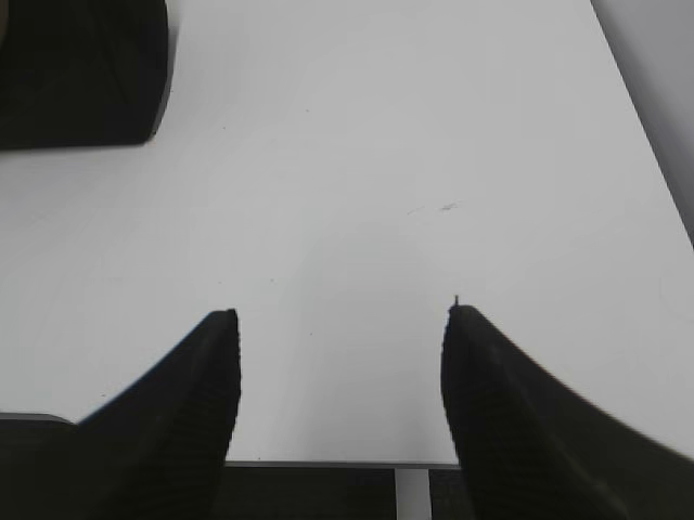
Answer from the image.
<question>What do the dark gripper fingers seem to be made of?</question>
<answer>Black plastic or rubber</answer>
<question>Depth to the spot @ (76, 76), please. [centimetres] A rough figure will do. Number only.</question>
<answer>38</answer>
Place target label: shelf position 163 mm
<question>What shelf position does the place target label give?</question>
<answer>The label gives a shelf position of 163 mm.</answer>
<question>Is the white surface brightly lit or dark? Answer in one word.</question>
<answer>Bright</answer>
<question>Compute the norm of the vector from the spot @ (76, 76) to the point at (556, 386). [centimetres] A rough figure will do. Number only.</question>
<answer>40</answer>
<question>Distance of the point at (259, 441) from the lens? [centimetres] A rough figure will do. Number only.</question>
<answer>31</answer>
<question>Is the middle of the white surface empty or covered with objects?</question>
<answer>The middle of the white surface is empty apart from a few small marks.</answer>
